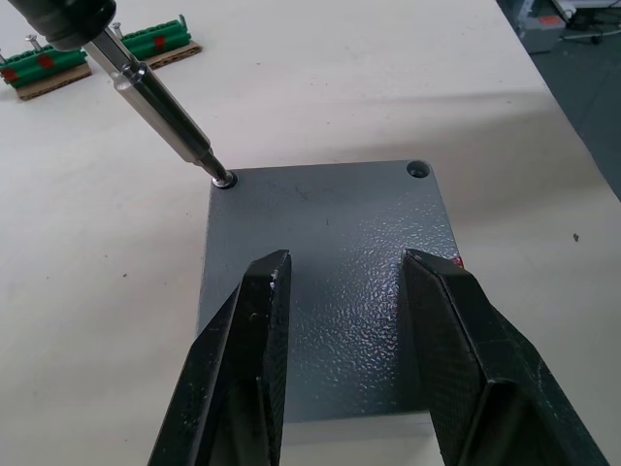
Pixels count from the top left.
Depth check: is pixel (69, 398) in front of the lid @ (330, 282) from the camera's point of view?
no
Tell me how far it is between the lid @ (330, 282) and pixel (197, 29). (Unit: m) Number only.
0.248
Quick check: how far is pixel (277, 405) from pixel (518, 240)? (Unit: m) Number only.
0.141
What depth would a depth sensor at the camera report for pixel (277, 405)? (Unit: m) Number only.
0.069
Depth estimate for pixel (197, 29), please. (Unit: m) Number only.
0.270
